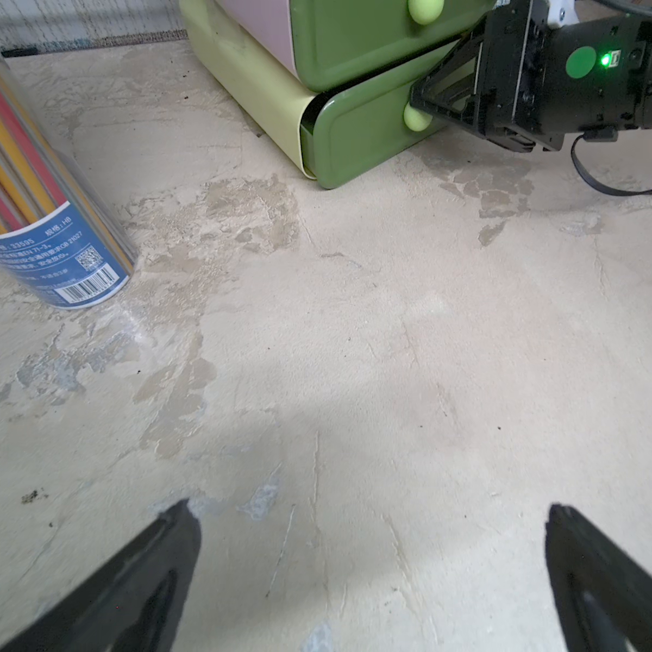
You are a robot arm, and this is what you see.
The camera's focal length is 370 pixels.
(1) How far apart are the fingertips and the blue lid at <58, 259>?
Solution: From the fingertips, the distance to the blue lid at <58, 259> comes to 22.9 centimetres.
